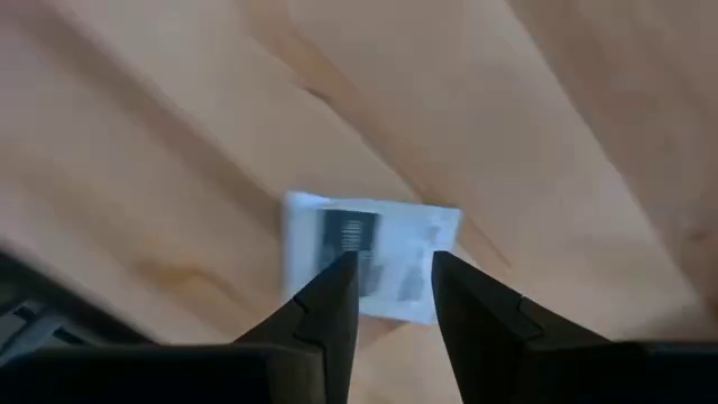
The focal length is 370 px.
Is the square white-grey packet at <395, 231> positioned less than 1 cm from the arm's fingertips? no
